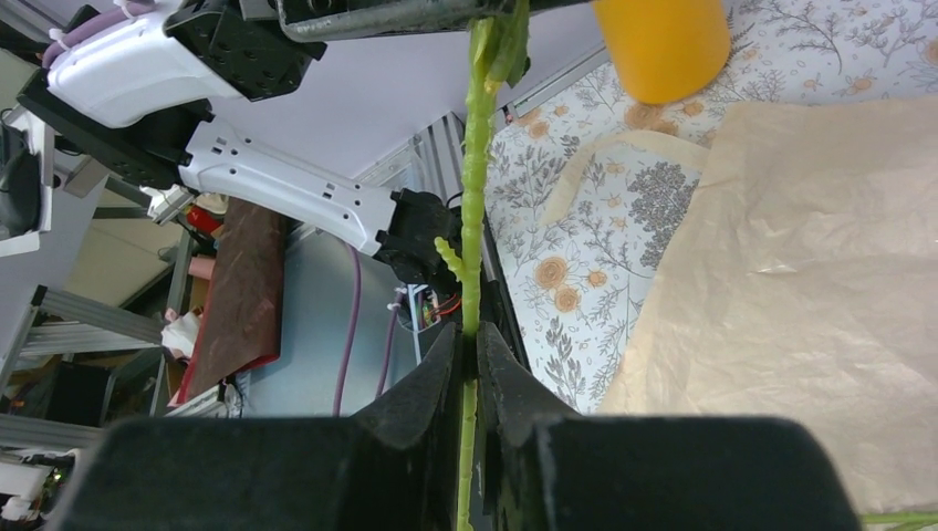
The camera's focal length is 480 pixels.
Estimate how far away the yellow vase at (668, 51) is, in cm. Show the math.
True span ~ 12.7 cm
Edges: (608, 51), (728, 51)
Apparent span = 728 - 608 = 120 px
Distance = focal length * true span / apparent span = 480 * 12.7 / 120 = 50.8 cm
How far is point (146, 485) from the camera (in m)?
0.03
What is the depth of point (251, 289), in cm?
83.1
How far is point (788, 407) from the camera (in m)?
0.37
